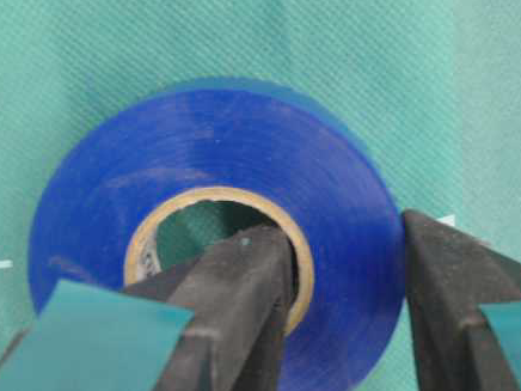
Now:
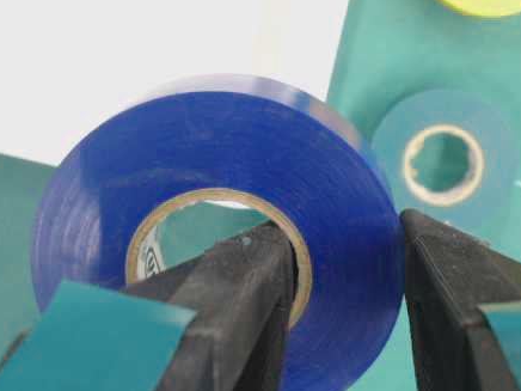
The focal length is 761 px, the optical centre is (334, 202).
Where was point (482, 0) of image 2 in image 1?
out of view
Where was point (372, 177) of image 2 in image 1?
moved
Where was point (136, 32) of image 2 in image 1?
out of view
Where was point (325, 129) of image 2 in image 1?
moved
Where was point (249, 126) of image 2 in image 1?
moved
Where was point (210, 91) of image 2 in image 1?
moved
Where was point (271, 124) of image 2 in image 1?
moved
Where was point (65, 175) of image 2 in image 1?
moved
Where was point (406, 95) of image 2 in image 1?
out of view
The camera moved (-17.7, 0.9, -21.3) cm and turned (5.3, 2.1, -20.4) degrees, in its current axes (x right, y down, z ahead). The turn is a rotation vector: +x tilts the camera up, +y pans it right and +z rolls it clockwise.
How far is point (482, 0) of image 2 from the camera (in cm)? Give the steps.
In image 1: out of view, so can't triangulate
Depth ≈ 34.9 cm
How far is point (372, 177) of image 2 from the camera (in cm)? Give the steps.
In image 1: it moved, so can't triangulate
Depth ≈ 14.4 cm
